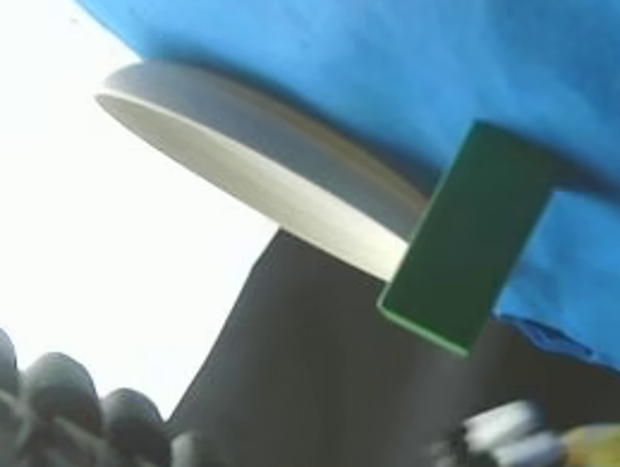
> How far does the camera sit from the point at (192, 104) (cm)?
approx. 25.8 centimeters
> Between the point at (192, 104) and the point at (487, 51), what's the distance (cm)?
approx. 12.0 centimeters
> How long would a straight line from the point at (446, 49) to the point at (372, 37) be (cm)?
approx. 2.0 centimeters
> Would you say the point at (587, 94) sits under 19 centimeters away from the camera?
yes
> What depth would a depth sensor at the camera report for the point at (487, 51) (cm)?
approx. 15.7 centimeters
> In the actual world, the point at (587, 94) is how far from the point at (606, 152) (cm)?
approx. 2.3 centimeters
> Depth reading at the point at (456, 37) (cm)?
approx. 15.8 centimeters
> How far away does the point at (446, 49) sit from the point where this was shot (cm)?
approx. 16.6 centimeters
